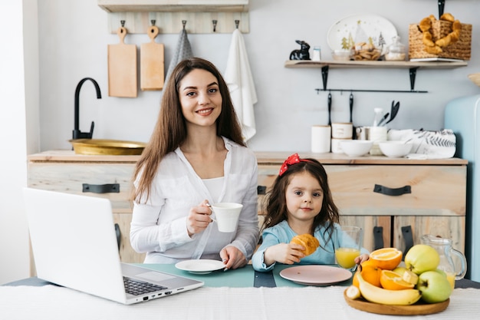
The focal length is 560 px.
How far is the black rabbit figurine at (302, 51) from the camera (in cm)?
310.9
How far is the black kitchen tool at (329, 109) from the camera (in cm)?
328.5
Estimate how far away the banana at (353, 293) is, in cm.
121.7
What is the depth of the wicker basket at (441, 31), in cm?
308.4
